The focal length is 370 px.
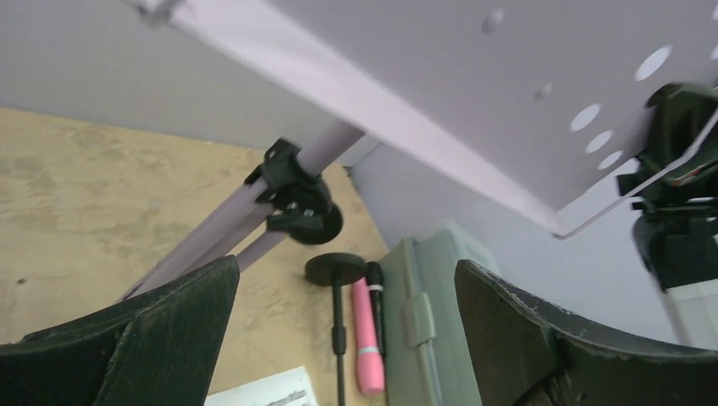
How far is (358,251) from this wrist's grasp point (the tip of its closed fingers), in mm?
698

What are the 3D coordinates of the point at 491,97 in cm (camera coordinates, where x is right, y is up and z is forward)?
(6.5, 5.4, 18.5)

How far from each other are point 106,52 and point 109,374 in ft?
1.70

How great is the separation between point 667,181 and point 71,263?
630mm

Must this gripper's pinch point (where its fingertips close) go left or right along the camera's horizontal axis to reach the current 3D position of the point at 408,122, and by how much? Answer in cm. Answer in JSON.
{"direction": "right", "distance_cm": 2.7}

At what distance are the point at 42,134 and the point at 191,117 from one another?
0.20 m

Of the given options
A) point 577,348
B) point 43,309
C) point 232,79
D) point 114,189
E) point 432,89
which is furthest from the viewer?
point 232,79

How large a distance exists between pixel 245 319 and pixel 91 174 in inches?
11.17

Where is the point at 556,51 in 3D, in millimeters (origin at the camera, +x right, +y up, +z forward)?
(93, 74, 174)

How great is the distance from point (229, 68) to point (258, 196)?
1.404ft

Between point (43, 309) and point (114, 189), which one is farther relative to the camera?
point (114, 189)

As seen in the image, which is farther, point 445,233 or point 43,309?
point 445,233

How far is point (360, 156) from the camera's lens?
3.446ft

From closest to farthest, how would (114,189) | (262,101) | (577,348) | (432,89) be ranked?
(577,348) < (432,89) < (114,189) < (262,101)

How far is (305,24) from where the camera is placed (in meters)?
0.12

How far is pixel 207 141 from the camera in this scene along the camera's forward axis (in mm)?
675

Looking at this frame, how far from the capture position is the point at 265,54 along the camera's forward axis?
0.353 ft

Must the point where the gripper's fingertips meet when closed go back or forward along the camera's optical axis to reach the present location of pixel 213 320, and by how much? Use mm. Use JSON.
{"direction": "back", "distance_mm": 26}

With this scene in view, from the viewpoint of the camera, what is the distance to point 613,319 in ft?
2.36

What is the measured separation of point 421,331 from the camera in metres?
0.63

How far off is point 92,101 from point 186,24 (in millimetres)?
532

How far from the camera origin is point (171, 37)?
47.7 centimetres

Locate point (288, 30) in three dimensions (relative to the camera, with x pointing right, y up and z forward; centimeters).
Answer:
(-2.5, 5.8, 12.0)

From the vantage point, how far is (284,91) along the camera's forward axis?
2.199 ft

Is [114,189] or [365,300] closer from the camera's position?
[114,189]

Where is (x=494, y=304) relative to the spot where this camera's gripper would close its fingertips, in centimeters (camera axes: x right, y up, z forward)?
(4.5, -0.4, -4.4)

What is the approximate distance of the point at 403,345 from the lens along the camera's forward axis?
2.131 ft
